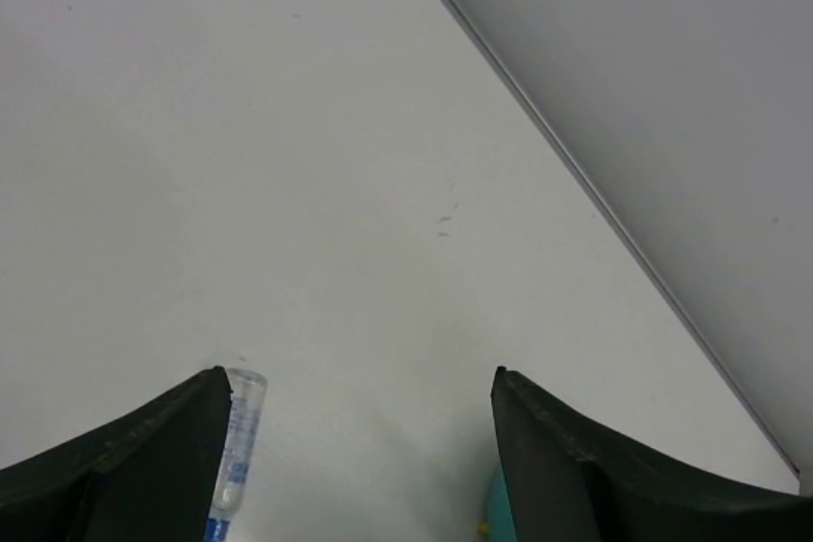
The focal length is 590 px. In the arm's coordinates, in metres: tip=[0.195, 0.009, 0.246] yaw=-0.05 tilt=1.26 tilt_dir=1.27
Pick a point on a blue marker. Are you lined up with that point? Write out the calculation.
Blue marker: pixel (234, 462)
Where the gripper would land if it went straight down: (113, 447)
Gap right in the picture ≈ 0.073 m
Gap up in the picture ≈ -0.006 m
Picture right, in the arm's axes = (cos(yaw), sin(yaw)) = (cos(-0.05), sin(-0.05)) = (0.999, -0.050)
Picture up, in the arm's axes = (-sin(yaw), cos(yaw)) = (0.050, 0.999)
Move = gap right × picture right + gap up × picture up = 0.073 × (0.999, -0.050) + (-0.006) × (0.050, 0.999) = (0.073, -0.010) m
New position = tip + move = (0.195, 0.009) + (0.073, -0.010) = (0.268, -0.001) m
Length of the move = √(0.073² + (-0.010)²) = 0.074 m
Lined up (within 0.02 m)? 0.074 ≥ 0.02, so no
